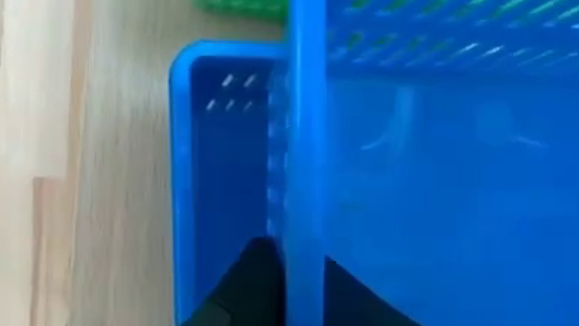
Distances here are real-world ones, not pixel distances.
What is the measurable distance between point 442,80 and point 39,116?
0.25 m

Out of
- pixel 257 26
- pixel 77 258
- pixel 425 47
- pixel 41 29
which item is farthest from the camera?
pixel 41 29

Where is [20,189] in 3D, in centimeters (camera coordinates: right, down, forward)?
(-17.2, 1.7, 29.1)

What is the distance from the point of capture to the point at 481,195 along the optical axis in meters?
0.16

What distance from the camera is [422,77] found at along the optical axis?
0.16 metres

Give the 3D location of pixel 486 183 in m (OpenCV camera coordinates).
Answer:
(0.061, 0.007, 0.163)

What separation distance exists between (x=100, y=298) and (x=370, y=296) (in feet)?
0.43

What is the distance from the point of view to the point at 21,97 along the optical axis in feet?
0.96

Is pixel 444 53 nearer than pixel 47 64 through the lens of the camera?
Yes

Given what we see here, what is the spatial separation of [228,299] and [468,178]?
11.1cm

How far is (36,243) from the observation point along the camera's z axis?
0.29 metres

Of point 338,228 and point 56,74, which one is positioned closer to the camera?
point 338,228

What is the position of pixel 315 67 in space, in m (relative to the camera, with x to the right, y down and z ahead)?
(0.004, -0.014, 0.076)

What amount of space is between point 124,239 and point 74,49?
185 mm

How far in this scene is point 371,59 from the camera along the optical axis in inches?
5.67

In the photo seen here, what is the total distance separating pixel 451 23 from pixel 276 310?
0.09 metres

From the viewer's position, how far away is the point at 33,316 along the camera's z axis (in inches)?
11.43

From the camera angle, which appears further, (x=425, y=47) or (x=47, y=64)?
(x=47, y=64)

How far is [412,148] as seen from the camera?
0.16m

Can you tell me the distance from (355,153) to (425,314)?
0.06 meters

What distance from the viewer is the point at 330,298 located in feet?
0.25

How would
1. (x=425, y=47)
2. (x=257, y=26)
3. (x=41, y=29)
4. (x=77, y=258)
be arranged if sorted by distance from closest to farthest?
(x=425, y=47) < (x=77, y=258) < (x=257, y=26) < (x=41, y=29)

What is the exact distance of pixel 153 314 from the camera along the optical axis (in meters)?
0.18
